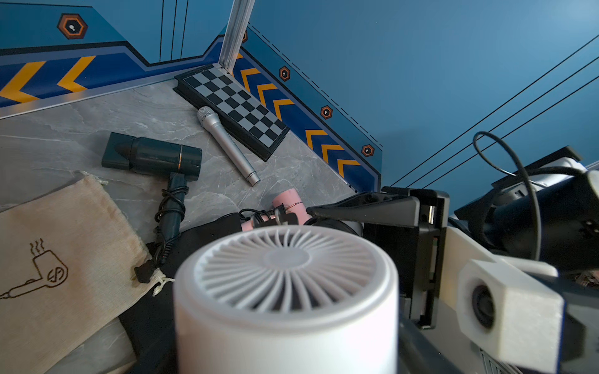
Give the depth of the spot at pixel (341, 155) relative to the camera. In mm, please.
806 millimeters
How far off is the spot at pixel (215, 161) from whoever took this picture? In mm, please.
524 millimeters
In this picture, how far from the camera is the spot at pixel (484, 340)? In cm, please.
9.3 centimeters
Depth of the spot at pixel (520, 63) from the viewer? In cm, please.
49.4 centimeters
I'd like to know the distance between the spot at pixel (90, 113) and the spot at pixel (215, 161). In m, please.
0.255 meters
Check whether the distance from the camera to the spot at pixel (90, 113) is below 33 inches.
yes
